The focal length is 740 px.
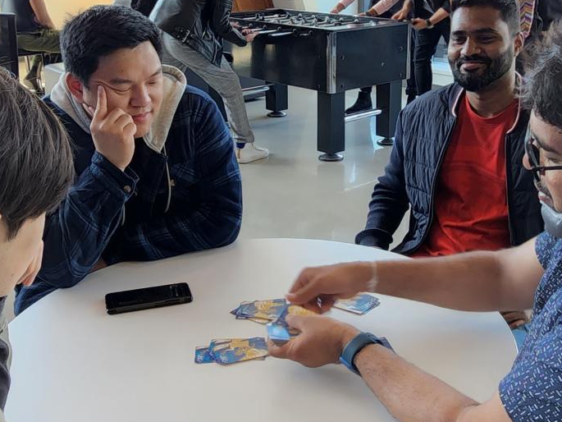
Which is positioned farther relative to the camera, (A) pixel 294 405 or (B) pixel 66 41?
(B) pixel 66 41

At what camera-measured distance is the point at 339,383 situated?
1.24 m

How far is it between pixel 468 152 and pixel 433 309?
0.66 meters

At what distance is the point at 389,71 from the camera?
189 inches

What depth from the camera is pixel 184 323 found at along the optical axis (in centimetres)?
145

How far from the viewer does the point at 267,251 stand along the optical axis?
178 centimetres

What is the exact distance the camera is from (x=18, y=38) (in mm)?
6711

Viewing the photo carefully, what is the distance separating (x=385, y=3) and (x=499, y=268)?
4.46m

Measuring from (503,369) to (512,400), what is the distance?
11.2 inches

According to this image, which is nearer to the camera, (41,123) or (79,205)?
(41,123)

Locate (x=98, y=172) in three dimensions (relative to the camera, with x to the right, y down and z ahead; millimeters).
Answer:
(-393, -89, 1643)

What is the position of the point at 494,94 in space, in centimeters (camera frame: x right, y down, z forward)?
(59, -33, 198)

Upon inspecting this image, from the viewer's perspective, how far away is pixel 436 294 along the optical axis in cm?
146

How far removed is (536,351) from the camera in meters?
1.02

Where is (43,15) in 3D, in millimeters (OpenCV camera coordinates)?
(-2112, -1771, 6680)

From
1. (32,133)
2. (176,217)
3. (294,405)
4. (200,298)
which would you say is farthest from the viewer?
(176,217)

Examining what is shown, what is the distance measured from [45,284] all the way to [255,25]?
373 centimetres

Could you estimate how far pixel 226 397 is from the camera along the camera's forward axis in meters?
1.21

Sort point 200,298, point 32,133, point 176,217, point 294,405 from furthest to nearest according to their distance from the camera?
1. point 176,217
2. point 200,298
3. point 294,405
4. point 32,133

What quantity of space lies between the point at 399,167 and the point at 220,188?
0.59 m

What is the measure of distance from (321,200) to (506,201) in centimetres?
228

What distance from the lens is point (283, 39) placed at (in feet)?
15.1
